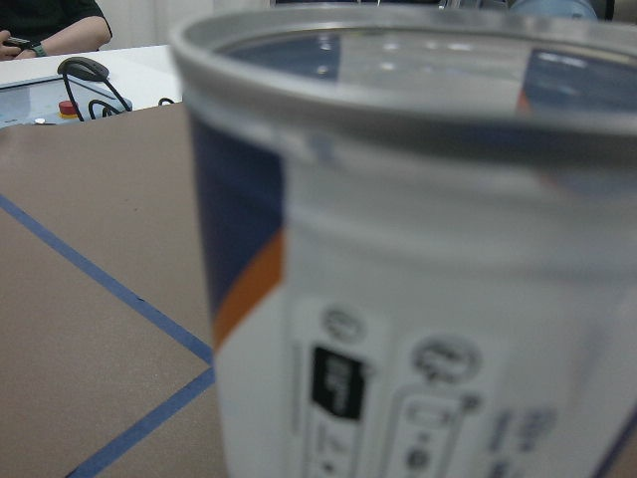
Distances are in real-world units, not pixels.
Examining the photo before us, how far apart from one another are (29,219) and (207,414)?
246 mm

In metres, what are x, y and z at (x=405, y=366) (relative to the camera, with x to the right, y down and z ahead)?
(0.018, 0.027, 0.098)

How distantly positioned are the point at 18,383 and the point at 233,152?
0.732 feet

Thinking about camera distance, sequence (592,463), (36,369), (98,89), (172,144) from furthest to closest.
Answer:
(98,89) > (172,144) > (36,369) > (592,463)

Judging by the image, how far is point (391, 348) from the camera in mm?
97

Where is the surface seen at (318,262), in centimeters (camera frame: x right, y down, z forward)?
(0.0, 0.5, 9.9)

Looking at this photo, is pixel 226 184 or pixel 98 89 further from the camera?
pixel 98 89

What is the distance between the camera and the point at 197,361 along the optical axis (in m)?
0.278

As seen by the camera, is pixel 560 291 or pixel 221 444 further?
pixel 221 444

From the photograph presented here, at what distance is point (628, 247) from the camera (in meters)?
0.095

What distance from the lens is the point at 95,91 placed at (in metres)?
0.878

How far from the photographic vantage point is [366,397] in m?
0.101

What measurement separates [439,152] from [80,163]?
46.4 cm

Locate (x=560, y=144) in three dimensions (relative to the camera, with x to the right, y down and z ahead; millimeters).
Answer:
(49, -19, 94)

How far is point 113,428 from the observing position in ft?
0.773

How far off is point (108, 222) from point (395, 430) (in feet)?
1.153

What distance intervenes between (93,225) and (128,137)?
0.629 feet

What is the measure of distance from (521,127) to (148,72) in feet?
3.922

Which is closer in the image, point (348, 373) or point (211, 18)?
point (348, 373)

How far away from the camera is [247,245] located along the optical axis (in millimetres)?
109

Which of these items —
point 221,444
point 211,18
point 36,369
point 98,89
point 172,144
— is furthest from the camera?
point 98,89

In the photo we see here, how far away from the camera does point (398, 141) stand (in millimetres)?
96

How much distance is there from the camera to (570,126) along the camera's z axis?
93 millimetres
